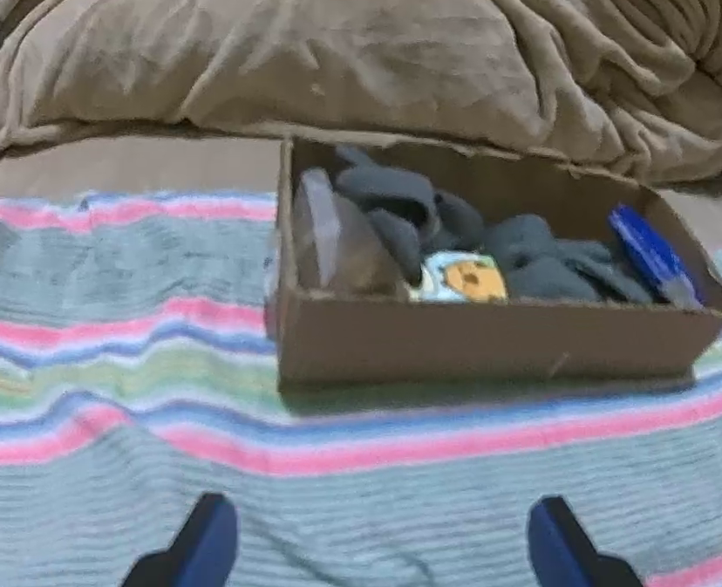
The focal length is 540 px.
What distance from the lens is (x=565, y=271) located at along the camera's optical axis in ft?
0.909

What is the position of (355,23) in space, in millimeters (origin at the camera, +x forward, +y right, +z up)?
(436, -7, 242)

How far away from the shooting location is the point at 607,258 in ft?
1.010

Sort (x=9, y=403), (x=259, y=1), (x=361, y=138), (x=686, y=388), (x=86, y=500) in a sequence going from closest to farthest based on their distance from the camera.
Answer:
1. (x=86, y=500)
2. (x=9, y=403)
3. (x=686, y=388)
4. (x=259, y=1)
5. (x=361, y=138)

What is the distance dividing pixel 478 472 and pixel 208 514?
15.7 centimetres

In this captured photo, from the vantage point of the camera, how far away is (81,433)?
0.206 metres

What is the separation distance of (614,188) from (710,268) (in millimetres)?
86

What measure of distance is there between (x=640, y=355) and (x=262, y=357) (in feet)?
0.679

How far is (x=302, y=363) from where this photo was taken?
240 mm

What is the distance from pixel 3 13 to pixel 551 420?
0.590m

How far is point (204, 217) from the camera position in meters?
0.316

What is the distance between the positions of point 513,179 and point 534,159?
1.9cm

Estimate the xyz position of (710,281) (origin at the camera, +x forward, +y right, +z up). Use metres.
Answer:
(0.281, 0.215, 0.015)

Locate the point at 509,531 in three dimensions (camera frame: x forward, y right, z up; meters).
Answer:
(0.209, 0.065, -0.102)

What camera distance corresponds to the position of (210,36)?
1.350ft

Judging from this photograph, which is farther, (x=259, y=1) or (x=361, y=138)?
(x=361, y=138)

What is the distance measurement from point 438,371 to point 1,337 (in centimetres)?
24.6

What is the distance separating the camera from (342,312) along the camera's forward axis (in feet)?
0.701

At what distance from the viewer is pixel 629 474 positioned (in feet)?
0.788

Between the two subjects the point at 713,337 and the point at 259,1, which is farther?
the point at 259,1

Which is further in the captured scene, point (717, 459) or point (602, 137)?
point (602, 137)

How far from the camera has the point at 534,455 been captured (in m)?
0.241

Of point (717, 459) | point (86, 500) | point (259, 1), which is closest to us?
point (86, 500)
